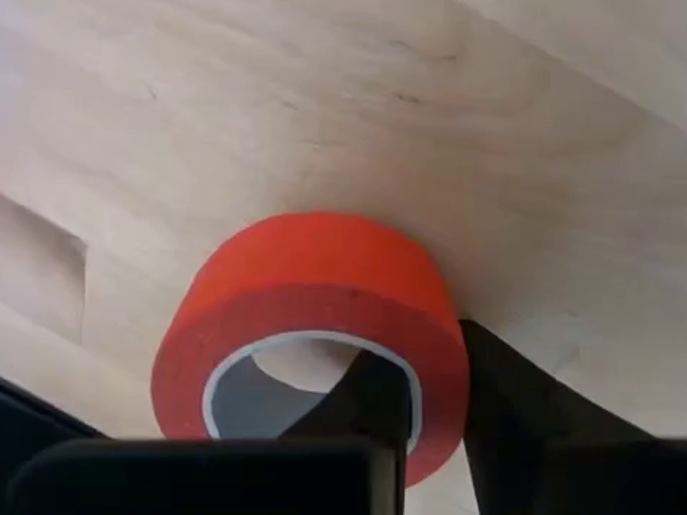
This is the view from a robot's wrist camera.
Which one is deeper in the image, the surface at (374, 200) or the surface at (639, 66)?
surface at (374, 200)

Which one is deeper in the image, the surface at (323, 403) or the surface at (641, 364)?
surface at (641, 364)

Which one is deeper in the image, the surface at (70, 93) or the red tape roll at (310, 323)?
surface at (70, 93)

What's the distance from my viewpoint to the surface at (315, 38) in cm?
8.8

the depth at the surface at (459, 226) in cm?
9.6

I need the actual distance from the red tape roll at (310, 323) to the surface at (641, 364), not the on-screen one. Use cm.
7.4

